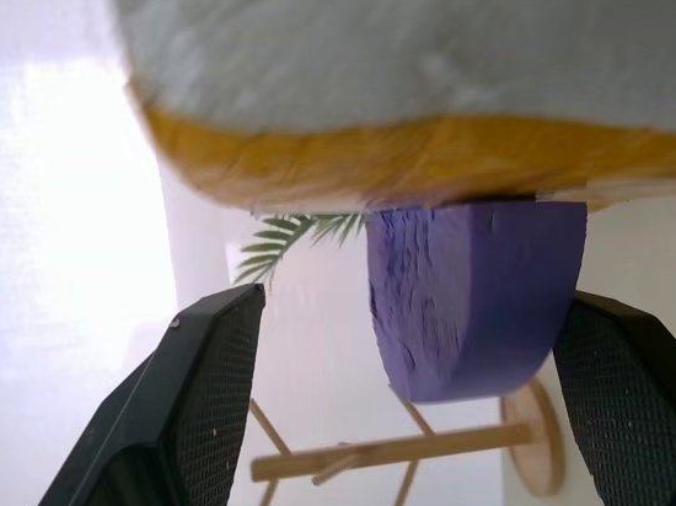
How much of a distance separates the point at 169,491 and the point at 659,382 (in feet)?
0.22

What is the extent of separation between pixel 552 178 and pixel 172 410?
0.195ft

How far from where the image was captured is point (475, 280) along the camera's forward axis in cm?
7.5

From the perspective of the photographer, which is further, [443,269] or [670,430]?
[443,269]

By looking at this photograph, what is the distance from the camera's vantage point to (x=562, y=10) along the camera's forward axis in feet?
0.19

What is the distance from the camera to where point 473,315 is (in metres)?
0.08

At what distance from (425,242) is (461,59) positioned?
0.04 meters

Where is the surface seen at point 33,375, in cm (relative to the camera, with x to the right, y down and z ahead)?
(-33.7, 13.6, 54.4)

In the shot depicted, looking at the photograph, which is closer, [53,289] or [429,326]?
[429,326]

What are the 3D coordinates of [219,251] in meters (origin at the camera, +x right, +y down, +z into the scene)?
(-0.129, -0.002, 0.535)

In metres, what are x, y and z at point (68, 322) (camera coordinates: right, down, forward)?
(-0.296, 0.077, 0.540)

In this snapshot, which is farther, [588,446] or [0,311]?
[0,311]

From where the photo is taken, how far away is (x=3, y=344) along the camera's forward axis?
538mm

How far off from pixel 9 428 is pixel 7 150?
307 millimetres

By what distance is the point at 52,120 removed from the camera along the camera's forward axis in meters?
0.51

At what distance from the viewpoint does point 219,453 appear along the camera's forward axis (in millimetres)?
75

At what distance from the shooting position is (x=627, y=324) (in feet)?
0.24

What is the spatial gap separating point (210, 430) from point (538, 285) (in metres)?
0.06

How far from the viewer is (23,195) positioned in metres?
0.52

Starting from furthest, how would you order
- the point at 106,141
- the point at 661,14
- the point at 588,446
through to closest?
the point at 106,141 > the point at 588,446 > the point at 661,14

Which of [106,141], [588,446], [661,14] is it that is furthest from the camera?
[106,141]

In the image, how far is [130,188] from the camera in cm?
52.5

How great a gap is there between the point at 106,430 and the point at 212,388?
0.02 meters
